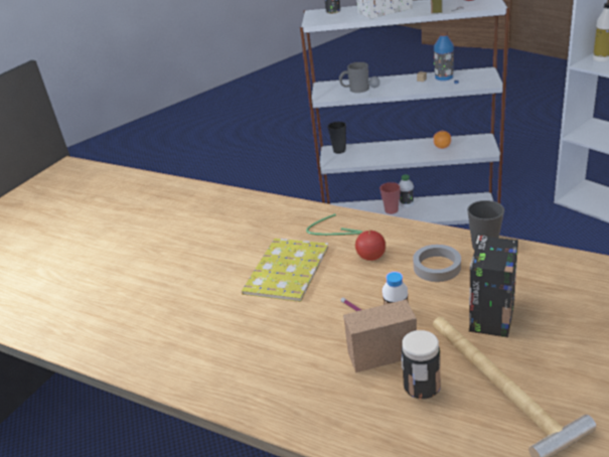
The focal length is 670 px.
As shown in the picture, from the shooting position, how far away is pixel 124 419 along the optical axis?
6.549 feet

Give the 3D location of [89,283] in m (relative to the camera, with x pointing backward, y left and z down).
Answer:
(-1.510, 0.479, 0.122)

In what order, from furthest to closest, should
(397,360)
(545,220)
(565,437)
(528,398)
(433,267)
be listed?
(545,220) > (433,267) > (397,360) > (528,398) > (565,437)

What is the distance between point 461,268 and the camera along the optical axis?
54.64 inches

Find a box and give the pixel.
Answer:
(377,334)

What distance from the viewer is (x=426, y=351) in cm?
105.7

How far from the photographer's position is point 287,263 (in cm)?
146.1

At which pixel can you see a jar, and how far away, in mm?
(421, 364), 1062 mm

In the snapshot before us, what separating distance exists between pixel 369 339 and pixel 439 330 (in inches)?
6.16

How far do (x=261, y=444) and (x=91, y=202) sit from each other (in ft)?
3.185

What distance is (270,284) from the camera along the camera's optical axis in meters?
1.407

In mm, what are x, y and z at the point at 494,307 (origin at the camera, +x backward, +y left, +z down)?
(-1175, -338, 140)

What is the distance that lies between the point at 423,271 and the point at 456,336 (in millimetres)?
204

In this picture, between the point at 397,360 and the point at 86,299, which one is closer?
the point at 397,360

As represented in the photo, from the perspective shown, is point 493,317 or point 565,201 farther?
point 565,201

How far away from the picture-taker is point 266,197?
1726 mm

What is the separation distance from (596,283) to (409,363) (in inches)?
18.75

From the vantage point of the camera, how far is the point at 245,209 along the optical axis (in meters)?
1.689

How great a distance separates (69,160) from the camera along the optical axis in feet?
6.730

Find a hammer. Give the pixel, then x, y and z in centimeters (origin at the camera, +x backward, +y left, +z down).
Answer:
(520, 399), at (-105.8, -34.6, 27.3)
